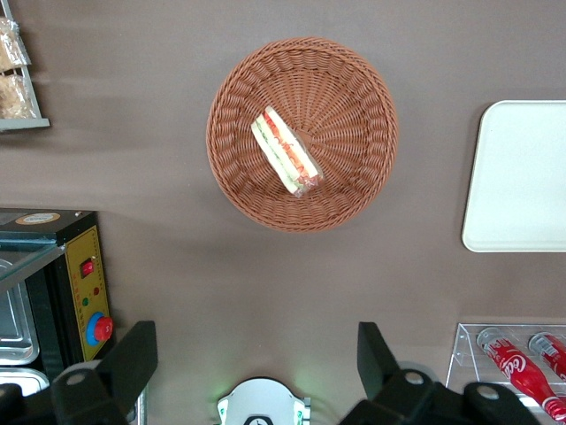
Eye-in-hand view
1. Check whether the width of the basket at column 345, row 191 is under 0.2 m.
no
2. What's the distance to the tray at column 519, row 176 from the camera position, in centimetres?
59 cm
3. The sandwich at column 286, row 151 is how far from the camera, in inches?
19 in
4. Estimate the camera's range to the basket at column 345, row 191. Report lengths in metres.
0.58 m
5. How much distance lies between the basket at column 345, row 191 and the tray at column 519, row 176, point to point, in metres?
0.31 m
